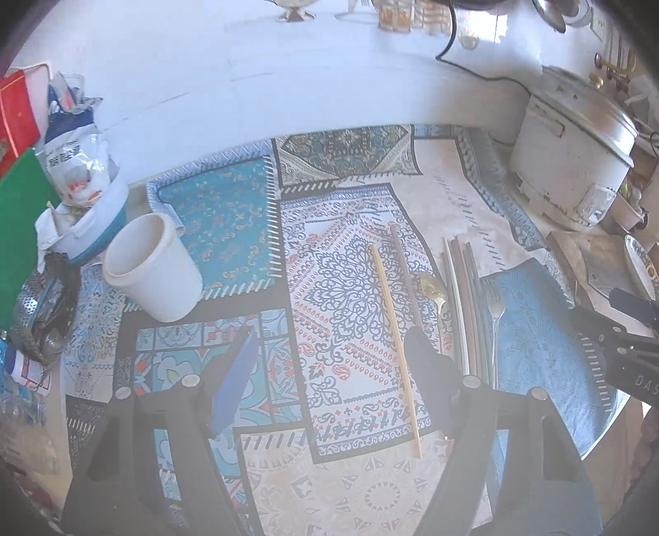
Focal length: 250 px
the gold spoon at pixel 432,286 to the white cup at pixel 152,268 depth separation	8.4 centimeters
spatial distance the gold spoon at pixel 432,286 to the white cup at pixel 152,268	28.0 centimeters
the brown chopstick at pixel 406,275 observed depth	27.1 centimeters
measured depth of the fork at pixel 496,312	24.2 centimeters
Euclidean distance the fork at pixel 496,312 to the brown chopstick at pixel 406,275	11.9 centimeters
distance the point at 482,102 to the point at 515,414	52.2 centimeters
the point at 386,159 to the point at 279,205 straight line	21.2 centimeters
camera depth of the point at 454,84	32.2 centimeters
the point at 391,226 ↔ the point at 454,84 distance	30.6 centimeters
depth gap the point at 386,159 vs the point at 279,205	6.2 centimeters
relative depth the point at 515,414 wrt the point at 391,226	-25.8 centimeters
